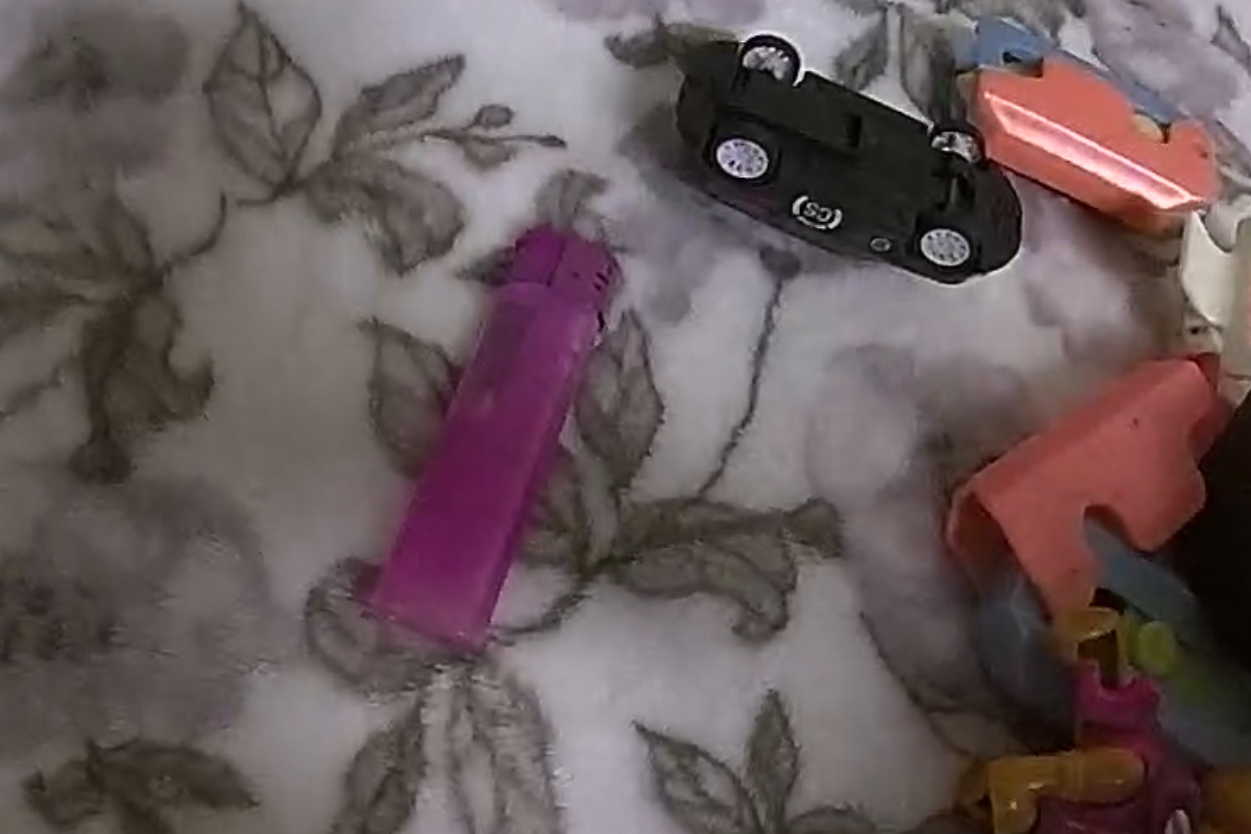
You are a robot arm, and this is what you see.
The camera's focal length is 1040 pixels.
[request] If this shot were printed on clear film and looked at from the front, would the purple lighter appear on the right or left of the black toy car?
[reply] Left
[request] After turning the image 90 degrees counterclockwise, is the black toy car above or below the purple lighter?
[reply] Above
